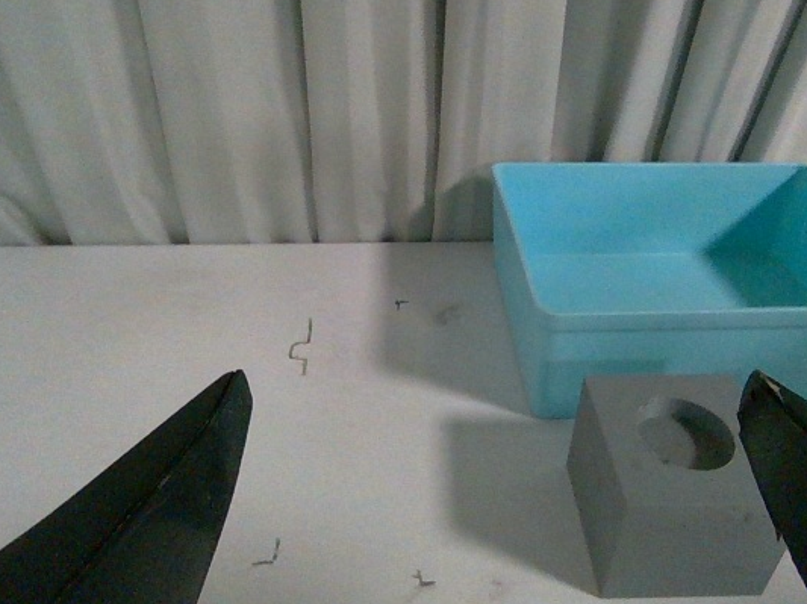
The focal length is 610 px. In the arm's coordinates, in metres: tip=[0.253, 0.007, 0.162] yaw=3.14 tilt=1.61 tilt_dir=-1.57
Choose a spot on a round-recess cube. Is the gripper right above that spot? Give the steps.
Round-recess cube: at (671, 503)
Spot straight below the gripper: below the image
Offset right in the image ~ 0.113 m
Offset up in the image ~ 0.117 m
Image right, in the arm's axes = (cos(yaw), sin(yaw)) = (cos(3.14), sin(3.14)) = (-1.000, 0.002)
Image up, in the arm's axes = (-sin(yaw), cos(yaw)) = (-0.002, -1.000)
Move = offset right * image right + offset up * image up = 0.113 * (-1.000, 0.002) + 0.117 * (-0.002, -1.000) = (-0.113, -0.117) m
New position = tip + move = (0.253, 0.007) + (-0.113, -0.117) = (0.140, -0.110) m
Length of the move = sqrt((-0.113)**2 + (-0.117)**2) = 0.163 m
Lined up (within 0.02 m)? 0.163 >= 0.02, so no
